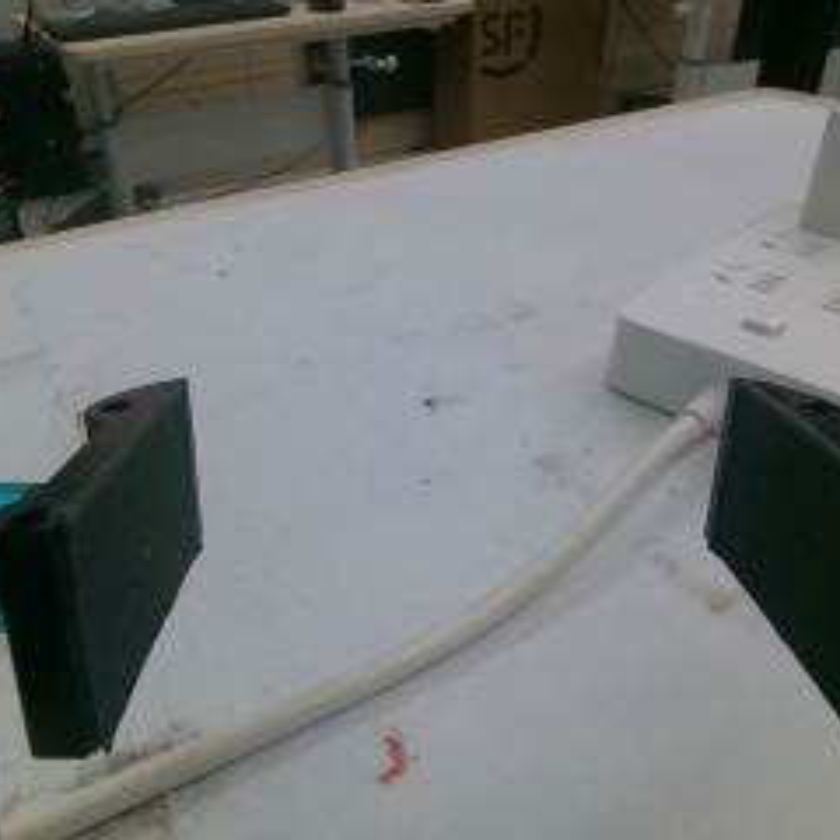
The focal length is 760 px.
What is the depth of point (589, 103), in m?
2.67
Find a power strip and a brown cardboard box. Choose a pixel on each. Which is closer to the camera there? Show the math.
Power strip: at (827, 316), depth ≈ 25.6 cm
Brown cardboard box: at (519, 57), depth ≈ 248.1 cm
Comparison: 25.6 < 248.1
Answer: power strip
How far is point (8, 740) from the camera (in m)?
0.17
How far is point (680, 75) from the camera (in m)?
2.17
